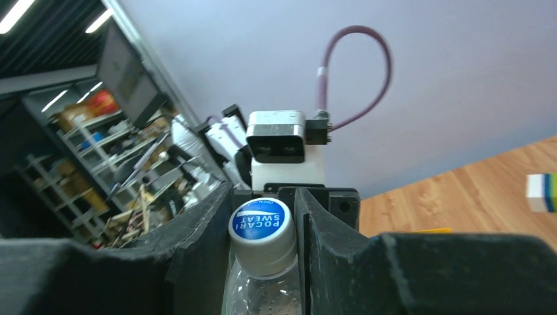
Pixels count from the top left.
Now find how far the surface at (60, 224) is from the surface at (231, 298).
roughly 537.1 cm

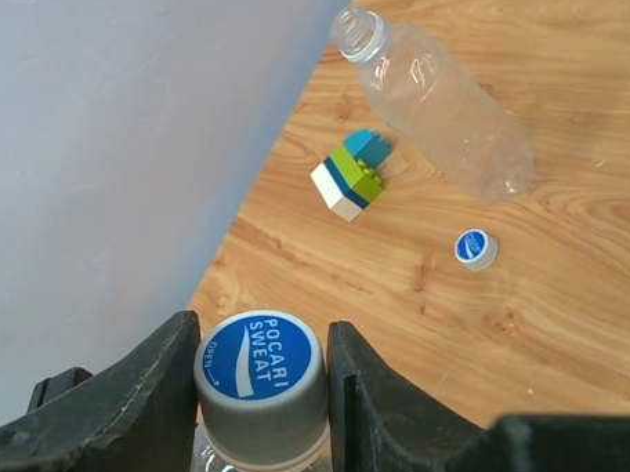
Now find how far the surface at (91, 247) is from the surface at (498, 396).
roughly 48.9 cm

